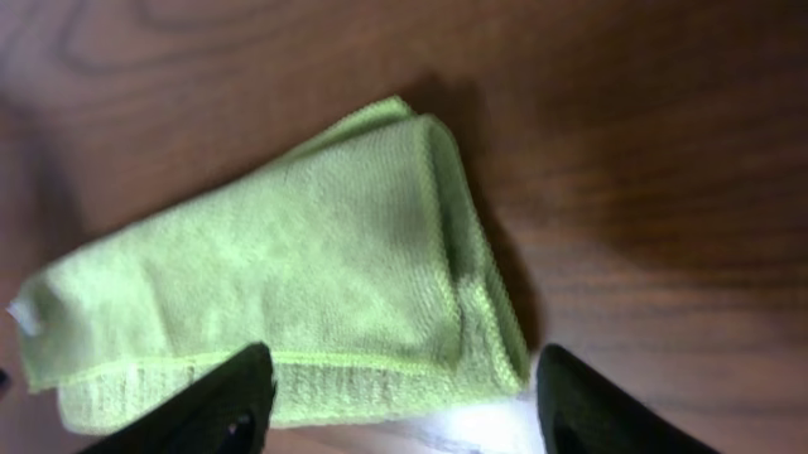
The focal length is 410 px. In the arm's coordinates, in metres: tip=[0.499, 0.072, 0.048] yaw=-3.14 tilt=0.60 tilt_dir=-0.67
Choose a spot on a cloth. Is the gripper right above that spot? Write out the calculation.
Cloth: at (323, 260)
Spot straight below the gripper: (454, 331)
Gap right in the picture ≈ -0.048 m
Gap up in the picture ≈ 0.018 m
Picture right, in the arm's axes = (cos(yaw), sin(yaw)) = (cos(-3.14), sin(-3.14)) = (-1.000, -0.002)
Picture up, in the arm's axes = (-sin(yaw), cos(yaw)) = (0.002, -1.000)
Move = gap right · picture right + gap up · picture up = -0.048 · (-1.000, -0.002) + 0.018 · (0.002, -1.000) = (0.048, -0.018) m
Target = tip + move = (0.499, 0.072) + (0.048, -0.018) = (0.547, 0.054) m
Distance to move = √(0.048² + (-0.018)²) = 0.051 m
Lined up (within 0.02 m)? 0.051 ≥ 0.02, so no
